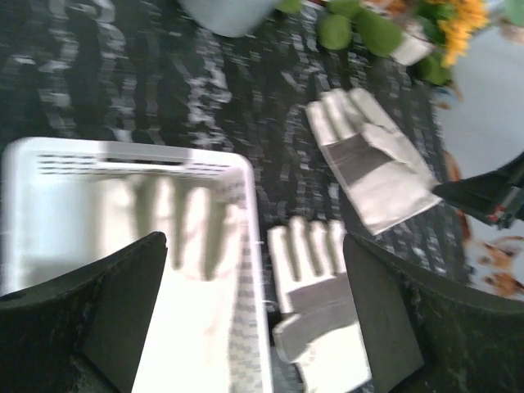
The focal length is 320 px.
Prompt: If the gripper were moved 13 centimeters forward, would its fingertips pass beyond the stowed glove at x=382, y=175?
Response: No.

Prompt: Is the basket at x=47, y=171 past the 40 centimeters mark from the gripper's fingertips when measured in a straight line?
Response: No.

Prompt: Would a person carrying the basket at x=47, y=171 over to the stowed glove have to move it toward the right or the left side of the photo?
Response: Right.

